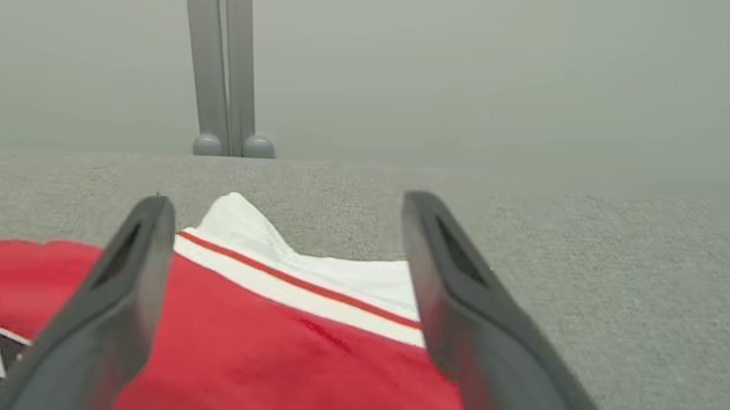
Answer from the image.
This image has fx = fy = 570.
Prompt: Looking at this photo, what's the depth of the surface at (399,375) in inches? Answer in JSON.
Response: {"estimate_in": 7.9}

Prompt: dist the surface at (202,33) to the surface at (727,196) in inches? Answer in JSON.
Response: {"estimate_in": 20.6}

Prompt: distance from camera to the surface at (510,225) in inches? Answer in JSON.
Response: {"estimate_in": 14.7}

